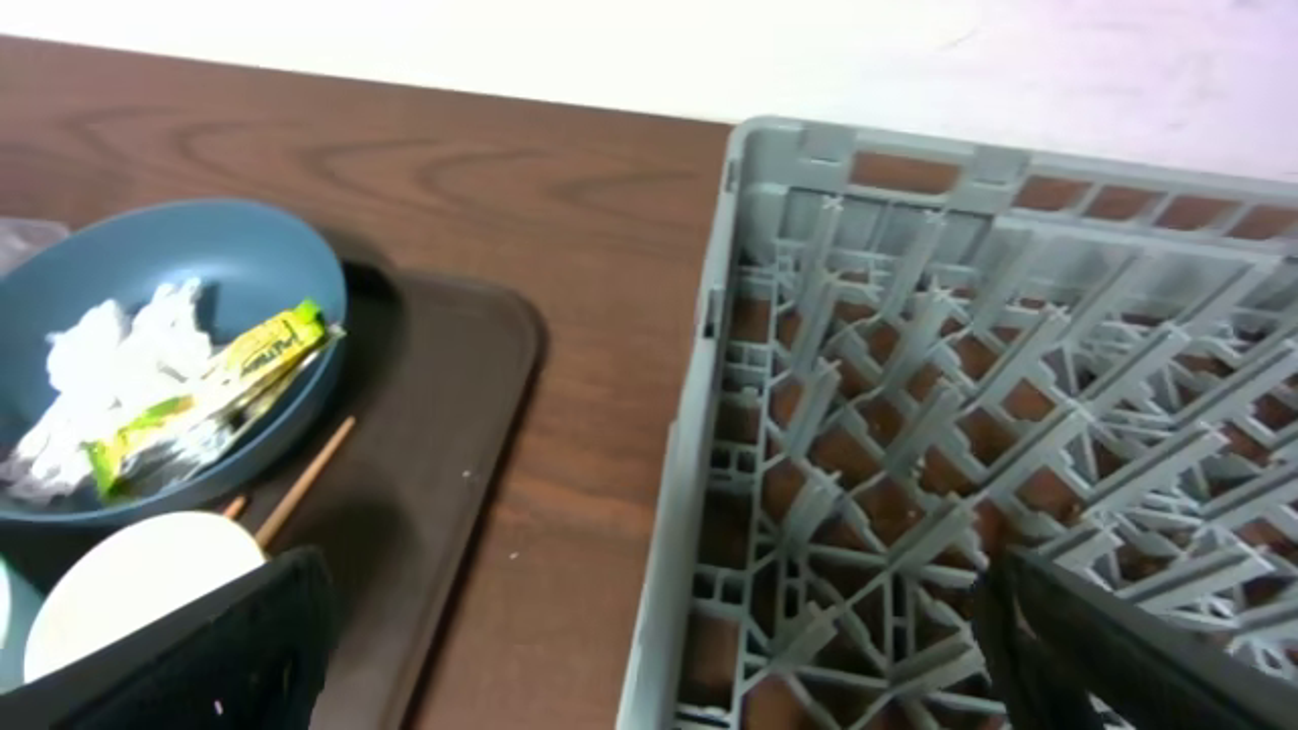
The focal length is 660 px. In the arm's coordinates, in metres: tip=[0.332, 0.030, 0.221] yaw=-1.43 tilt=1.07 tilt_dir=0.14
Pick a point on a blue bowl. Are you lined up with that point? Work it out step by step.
Blue bowl: at (228, 242)
Going straight down, the gripper lands: below the image
Gap right in the image ~ -0.258 m
Gap up in the image ~ 0.267 m
Image right, in the arm's axes = (cos(yaw), sin(yaw)) = (cos(-1.43), sin(-1.43)) = (0.140, -0.990)
Image up, in the arm's axes = (-sin(yaw), cos(yaw)) = (0.990, 0.140)
Move = gap right * image right + gap up * image up = -0.258 * (0.140, -0.990) + 0.267 * (0.990, 0.140) = (0.228, 0.293) m
New position = tip + move = (0.332, 0.030) + (0.228, 0.293) = (0.560, 0.323) m
Length of the move = sqrt(0.228**2 + 0.293**2) = 0.371 m
Lined up (within 0.02 m)? 0.371 >= 0.02, so no
